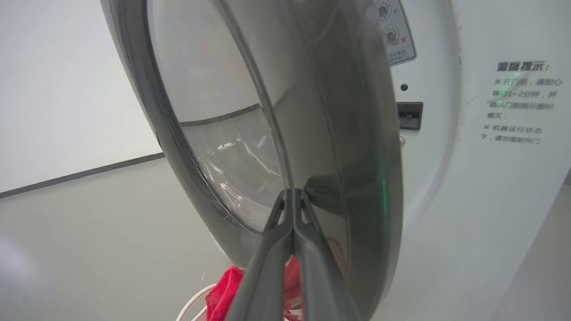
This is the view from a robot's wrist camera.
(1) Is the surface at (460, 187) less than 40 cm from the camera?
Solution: Yes
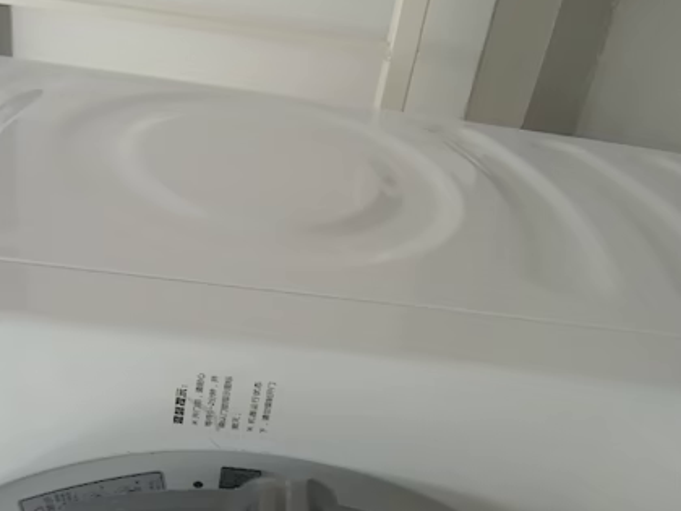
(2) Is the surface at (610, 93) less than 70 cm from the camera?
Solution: No
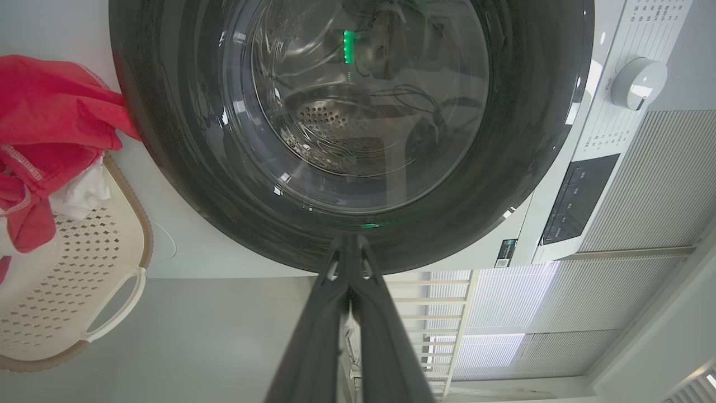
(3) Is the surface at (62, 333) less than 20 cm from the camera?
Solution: No
